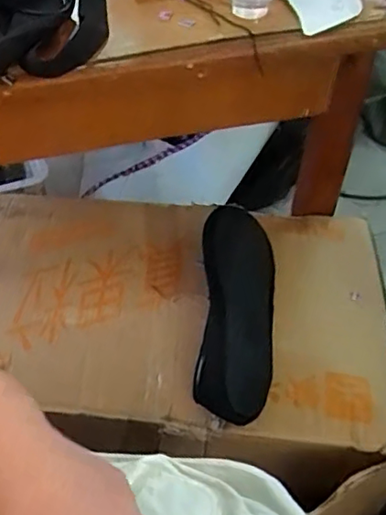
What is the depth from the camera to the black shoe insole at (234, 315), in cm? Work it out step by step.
Edges: (243, 209), (229, 423)
True size parallel to the image plane ≈ 23.7 cm
Size in pixels = sqrt((243 - 229)^2 + (423 - 209)^2) = 214 px
Focal length ≈ 580 px
Distance = focal length * true size / size in pixels = 580 * 23.7 / 214 = 64.2 cm
